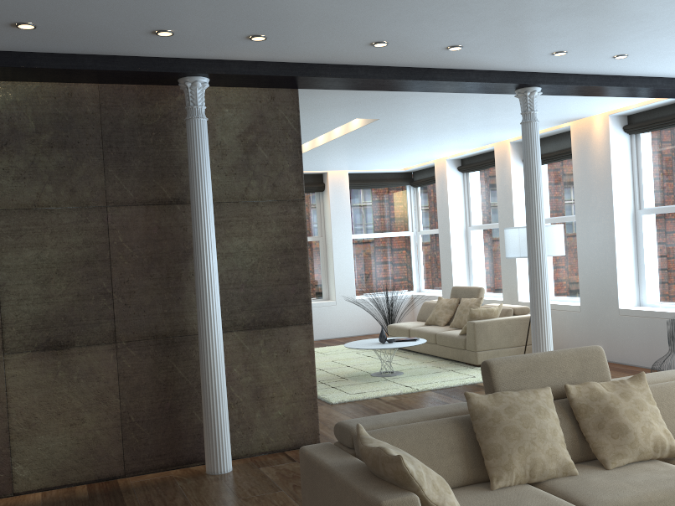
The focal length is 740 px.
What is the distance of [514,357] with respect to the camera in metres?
4.02

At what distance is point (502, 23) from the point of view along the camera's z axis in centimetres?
489

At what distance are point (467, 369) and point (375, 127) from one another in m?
3.14

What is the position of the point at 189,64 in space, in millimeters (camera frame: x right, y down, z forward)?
(-1044, -1327, 5280)

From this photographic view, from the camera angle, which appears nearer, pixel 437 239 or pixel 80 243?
pixel 80 243

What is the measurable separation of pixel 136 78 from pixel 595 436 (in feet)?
12.6

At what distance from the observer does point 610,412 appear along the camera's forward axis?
3866 millimetres

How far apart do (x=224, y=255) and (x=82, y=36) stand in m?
1.90

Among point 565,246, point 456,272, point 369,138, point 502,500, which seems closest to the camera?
point 502,500

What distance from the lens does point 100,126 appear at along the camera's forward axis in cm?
546

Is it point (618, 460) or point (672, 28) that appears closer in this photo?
point (618, 460)

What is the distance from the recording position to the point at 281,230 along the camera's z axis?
5.95m

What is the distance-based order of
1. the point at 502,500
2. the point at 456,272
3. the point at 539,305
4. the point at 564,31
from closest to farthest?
the point at 502,500
the point at 564,31
the point at 539,305
the point at 456,272

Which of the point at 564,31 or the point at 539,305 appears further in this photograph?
the point at 539,305

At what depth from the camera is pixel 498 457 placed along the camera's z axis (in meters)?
3.57

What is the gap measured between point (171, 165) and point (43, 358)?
1.68 metres

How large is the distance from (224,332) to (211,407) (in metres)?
0.62

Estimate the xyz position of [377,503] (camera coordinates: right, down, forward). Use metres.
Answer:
(0.16, 0.98, 2.90)

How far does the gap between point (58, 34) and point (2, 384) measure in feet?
7.91

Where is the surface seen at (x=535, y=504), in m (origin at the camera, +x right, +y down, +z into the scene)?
(0.89, 1.13, 3.30)

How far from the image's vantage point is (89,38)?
467 cm

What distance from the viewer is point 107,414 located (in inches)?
214

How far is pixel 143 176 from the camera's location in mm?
5564
